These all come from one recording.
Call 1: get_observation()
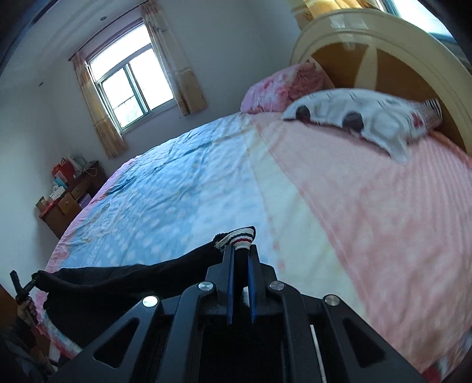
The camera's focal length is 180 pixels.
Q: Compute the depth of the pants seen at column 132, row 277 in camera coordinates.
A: 166mm
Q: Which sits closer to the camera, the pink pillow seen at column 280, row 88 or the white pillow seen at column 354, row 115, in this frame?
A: the white pillow
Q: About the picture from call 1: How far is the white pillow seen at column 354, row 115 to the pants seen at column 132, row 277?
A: 608mm
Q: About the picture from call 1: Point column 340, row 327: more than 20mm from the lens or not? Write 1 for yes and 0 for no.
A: 1
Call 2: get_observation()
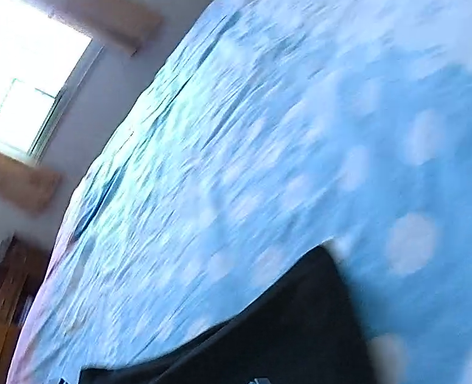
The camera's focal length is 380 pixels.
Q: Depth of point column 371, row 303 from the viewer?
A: 164mm
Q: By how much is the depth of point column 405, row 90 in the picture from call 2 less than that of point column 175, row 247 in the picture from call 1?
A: 117mm
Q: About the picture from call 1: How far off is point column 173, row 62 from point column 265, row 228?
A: 2284mm
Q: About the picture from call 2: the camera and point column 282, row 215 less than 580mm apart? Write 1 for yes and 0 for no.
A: 1
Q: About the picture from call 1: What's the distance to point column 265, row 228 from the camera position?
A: 266mm
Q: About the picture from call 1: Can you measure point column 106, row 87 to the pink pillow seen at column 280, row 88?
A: 2481mm
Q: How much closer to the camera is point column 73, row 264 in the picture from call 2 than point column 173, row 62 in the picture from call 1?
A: 776mm
